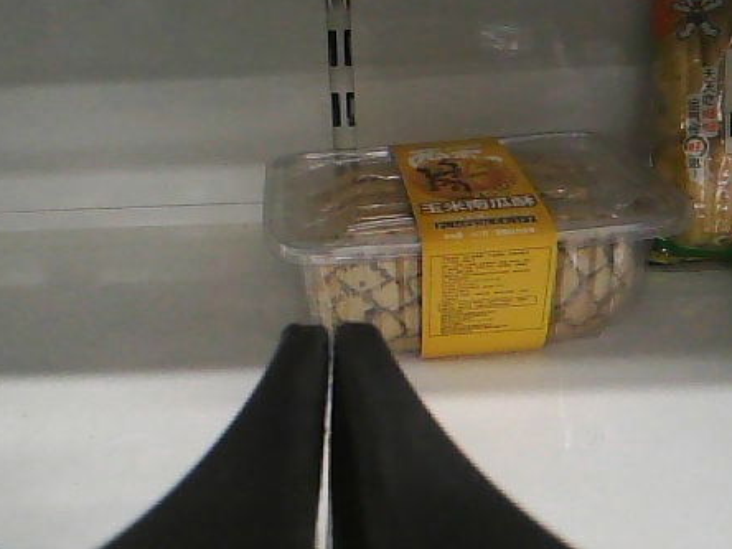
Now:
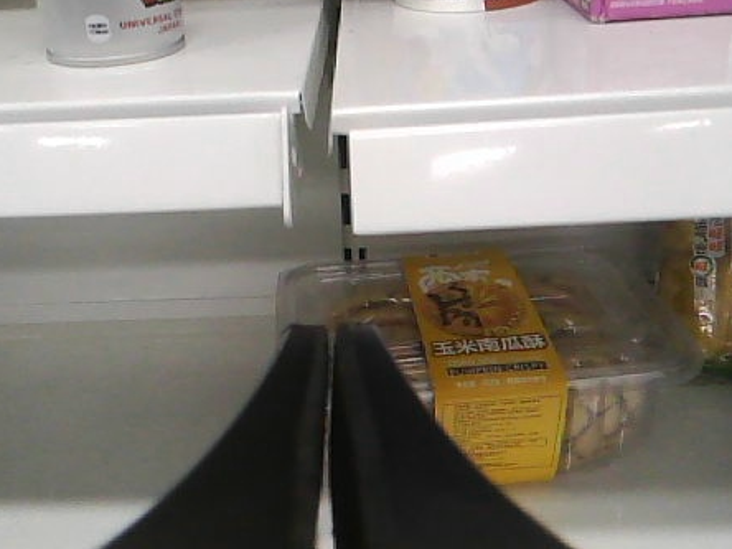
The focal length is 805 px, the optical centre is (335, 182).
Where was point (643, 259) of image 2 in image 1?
[637, 151]
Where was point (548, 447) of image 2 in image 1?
[538, 307]
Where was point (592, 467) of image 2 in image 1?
[584, 336]
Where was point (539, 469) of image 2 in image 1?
[530, 332]
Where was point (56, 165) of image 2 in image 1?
out of view
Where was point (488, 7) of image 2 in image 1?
out of view
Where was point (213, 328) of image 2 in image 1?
[203, 232]
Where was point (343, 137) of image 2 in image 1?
out of view
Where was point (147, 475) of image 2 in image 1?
[133, 350]
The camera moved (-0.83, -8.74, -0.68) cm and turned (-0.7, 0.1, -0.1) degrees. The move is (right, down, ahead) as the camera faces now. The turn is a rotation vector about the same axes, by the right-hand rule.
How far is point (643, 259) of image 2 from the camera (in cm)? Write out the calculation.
Same point in image 1: (637, 151)
Lens distortion: small
With the camera's turn undone = (637, 151) rotated by (0.7, -0.1, 0.1) degrees = (636, 142)
Parallax in y = 142 − 259 = -117 px
Pixels from centre = 142 − 182 = -40 px
Depth = (focal length × move down − pixels from centre × move ahead) ÷ parallax = (805 × (-8.74) − (-40) × (-0.68)) ÷ (-117) = (-7035.7 − 27.2) ÷ (-117) = -7062.9 ÷ (-117) = 60.4 cm
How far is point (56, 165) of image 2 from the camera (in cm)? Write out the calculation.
Same point in image 1: out of view, so can't triangulate
Estimated depth ≈ 26.2 cm
